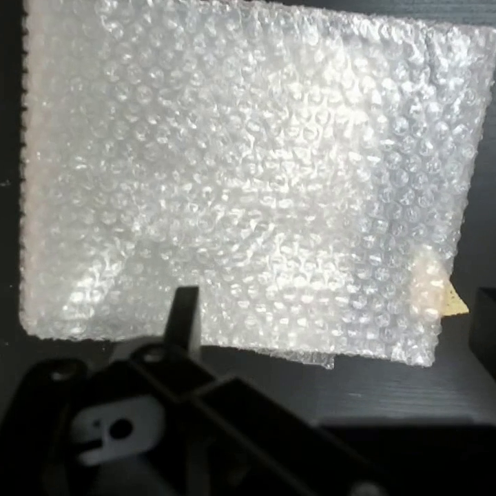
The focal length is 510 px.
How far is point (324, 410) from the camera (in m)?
0.382
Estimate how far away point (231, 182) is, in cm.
33.0
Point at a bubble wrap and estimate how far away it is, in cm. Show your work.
Pixel: (222, 172)
Opposite edges: (21, 156), (466, 203)
Size in pixels = √((466 − 21)² + (203 − 156)²) = 447 px
True size ≈ 30.0 cm
Distance from the camera = focal length × true size ÷ size in pixels = 510 × 30.0 ÷ 447 = 34.2 cm
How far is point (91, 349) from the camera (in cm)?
38.1
